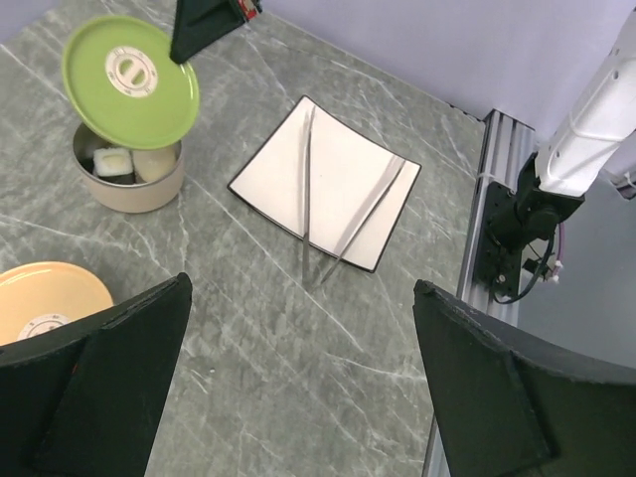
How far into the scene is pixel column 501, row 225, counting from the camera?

~56.8 cm

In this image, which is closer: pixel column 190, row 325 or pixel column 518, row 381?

Pixel column 518, row 381

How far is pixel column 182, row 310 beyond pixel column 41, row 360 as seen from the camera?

~6.9 cm

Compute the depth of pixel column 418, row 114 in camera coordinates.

~68.6 cm

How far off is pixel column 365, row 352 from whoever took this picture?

~46.5 cm

